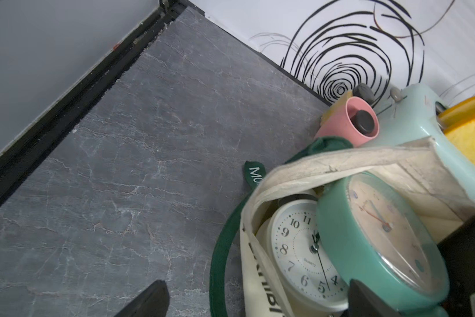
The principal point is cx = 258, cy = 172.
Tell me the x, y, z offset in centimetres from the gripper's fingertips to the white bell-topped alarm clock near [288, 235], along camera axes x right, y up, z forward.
(2.7, -0.1, 8.4)
